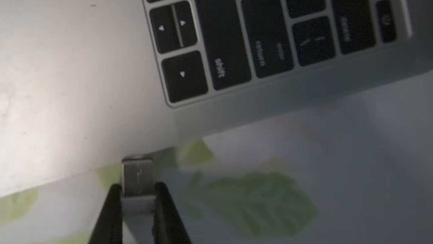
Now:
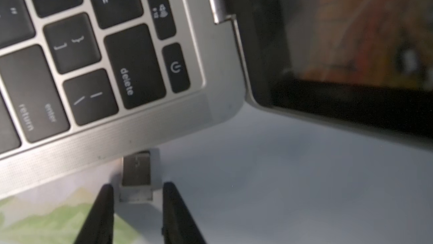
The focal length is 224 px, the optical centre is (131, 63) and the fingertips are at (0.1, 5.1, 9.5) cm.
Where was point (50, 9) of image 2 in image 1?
out of view
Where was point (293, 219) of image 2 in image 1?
out of view
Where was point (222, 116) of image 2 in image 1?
[421, 67]
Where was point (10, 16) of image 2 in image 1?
out of view
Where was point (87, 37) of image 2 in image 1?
out of view
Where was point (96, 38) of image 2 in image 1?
out of view
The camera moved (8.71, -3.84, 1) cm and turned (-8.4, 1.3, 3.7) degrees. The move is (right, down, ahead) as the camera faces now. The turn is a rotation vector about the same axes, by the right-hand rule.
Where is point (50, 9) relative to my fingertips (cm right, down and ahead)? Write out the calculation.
In image 1: out of view, so can't triangulate
Depth ≈ 7.6 cm
Right of the camera = (x − centre x) × depth ÷ focal length = (50 − 131) × 7.6 ÷ 224 = -2.7 cm
Down from the camera = (y − centre y) × depth ÷ focal length = (9 − 63) × 7.6 ÷ 224 = -1.8 cm
Offset = (right, down, depth) − fingertips = (-2.7, -1.8, 7.6) − (0.1, 5.1, 9.5) = (-2.8, -6.9, -1.9) cm
Is that point where the fingertips would close? no
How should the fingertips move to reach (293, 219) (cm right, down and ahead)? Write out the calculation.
In image 1: out of view, so can't triangulate
Depth ≈ 10.7 cm
Right of the camera ≈ 7.8 cm
Down from the camera ≈ 6.9 cm
Offset = (right, down, depth) − fingertips = (7.8, 6.9, 10.7) − (0.1, 5.1, 9.5) = (7.7, 1.8, 1.2) cm
Is that point where the fingertips would close? no
